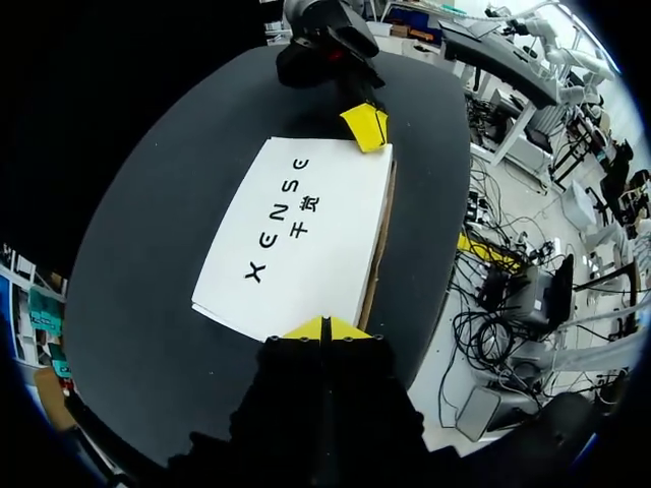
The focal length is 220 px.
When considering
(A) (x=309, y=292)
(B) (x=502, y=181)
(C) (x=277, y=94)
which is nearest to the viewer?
(A) (x=309, y=292)

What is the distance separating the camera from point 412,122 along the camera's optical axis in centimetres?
27.3

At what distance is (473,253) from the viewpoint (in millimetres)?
885

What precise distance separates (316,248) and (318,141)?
0.12 meters

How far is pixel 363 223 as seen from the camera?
152 mm

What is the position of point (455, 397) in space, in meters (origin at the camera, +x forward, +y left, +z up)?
(0.613, -0.553, -0.684)

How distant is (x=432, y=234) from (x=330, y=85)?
31.8 centimetres

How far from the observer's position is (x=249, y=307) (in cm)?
13.2

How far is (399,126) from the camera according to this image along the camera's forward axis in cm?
26.9

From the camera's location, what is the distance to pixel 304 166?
0.18 m

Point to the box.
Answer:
(300, 234)

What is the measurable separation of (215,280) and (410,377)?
19.0cm

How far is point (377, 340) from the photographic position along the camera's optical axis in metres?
0.09

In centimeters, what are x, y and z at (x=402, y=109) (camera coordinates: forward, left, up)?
(28.6, -12.1, 21.0)

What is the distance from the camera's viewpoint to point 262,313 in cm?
13.0

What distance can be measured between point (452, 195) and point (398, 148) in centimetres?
9.2

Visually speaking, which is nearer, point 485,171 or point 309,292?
point 309,292

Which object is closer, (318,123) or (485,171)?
(318,123)
